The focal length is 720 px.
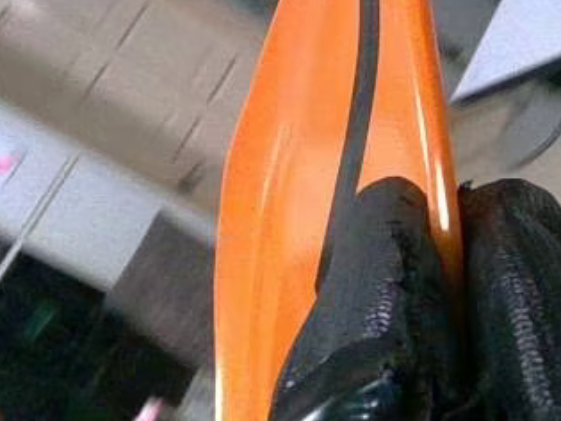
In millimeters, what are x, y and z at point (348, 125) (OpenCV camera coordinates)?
(15, -19, 163)

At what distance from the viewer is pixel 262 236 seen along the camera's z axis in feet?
0.760

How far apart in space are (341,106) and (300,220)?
38mm

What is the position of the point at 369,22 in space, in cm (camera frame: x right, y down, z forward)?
(1.9, -4.0, 15.1)

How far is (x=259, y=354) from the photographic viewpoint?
21.9cm

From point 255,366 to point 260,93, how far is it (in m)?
0.088

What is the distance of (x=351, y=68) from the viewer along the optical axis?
0.163m

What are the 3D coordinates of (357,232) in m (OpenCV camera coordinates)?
(0.009, 0.003, 0.081)

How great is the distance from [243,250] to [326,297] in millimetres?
175

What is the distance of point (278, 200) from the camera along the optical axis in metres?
0.218

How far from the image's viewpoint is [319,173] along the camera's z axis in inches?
7.17

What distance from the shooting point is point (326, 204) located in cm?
17.5

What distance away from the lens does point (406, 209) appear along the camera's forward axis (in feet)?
0.269

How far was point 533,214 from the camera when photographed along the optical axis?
8.1cm

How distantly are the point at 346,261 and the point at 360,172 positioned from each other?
0.072 metres

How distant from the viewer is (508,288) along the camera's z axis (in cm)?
6.9

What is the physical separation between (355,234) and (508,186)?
0.84 inches
